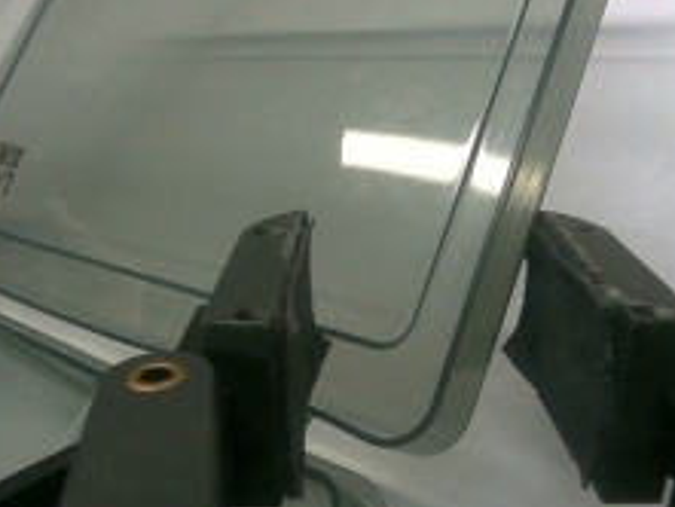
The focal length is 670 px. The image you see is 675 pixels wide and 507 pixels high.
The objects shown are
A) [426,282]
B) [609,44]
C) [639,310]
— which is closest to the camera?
[639,310]

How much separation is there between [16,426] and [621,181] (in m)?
0.138

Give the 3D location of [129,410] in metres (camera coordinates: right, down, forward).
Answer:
(-0.021, 0.016, 0.067)

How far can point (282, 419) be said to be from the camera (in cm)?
7.6

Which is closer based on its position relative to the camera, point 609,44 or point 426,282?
point 426,282

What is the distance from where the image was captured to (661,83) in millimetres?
145

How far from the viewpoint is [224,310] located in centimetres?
7.8

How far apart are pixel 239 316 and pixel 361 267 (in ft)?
0.234

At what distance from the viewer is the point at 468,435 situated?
4.66 inches

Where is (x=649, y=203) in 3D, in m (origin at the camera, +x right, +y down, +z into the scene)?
(0.062, -0.010, 0.129)

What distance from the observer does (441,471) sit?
11.7 centimetres

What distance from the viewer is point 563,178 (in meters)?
0.139

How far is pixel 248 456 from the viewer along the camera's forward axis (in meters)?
0.076

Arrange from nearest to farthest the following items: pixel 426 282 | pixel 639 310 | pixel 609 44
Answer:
pixel 639 310 → pixel 426 282 → pixel 609 44

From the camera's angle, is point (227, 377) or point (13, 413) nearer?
point (227, 377)

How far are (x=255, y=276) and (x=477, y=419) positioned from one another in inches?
2.08

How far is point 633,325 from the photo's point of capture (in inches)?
2.78

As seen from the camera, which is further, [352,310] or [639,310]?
[352,310]

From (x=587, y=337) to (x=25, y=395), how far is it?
0.119m

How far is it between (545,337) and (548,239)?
0.014m

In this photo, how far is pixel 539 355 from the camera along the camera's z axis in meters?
0.097

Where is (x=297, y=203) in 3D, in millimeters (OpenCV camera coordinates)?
(-10, -13, 172)
